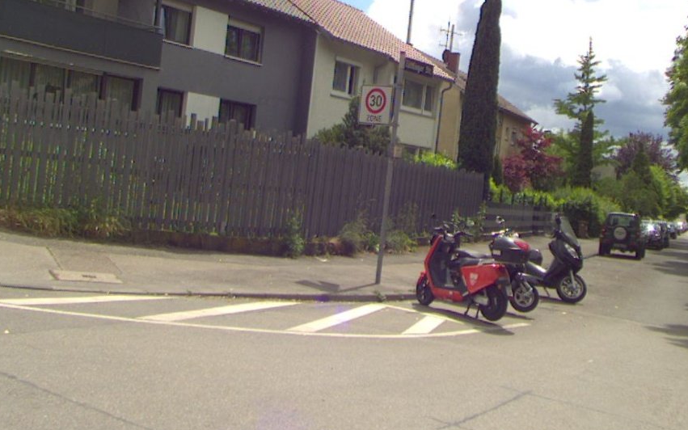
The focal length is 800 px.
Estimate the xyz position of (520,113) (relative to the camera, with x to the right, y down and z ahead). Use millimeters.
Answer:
(13399, -7445, 60207)

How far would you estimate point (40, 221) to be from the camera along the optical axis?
37.1ft

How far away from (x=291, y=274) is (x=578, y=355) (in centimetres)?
444

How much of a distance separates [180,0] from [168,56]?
5.67 feet

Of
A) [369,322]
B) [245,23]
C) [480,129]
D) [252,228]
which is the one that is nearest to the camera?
[369,322]

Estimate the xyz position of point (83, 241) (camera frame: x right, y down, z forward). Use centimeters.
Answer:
(-364, 35, 1126)

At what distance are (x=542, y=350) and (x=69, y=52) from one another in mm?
15852

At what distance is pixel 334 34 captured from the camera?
95.7 ft

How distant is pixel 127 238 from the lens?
1197 cm

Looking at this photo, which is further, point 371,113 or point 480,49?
point 480,49

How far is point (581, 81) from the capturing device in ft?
202

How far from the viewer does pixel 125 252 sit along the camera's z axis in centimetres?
1111

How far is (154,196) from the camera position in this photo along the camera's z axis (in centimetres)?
1228

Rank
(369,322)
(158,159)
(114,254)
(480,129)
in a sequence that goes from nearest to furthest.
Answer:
(369,322) → (114,254) → (158,159) → (480,129)

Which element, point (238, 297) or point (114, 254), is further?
point (114, 254)

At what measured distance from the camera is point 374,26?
36.4 metres

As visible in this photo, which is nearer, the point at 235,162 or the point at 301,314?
the point at 301,314

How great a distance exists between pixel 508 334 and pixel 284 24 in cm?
2108

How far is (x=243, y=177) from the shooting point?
1310 cm

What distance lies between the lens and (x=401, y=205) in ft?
60.0

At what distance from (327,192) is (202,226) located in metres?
2.89

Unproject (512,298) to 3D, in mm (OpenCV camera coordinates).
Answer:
(2171, 1033, 10268)

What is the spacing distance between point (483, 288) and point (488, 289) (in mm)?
109
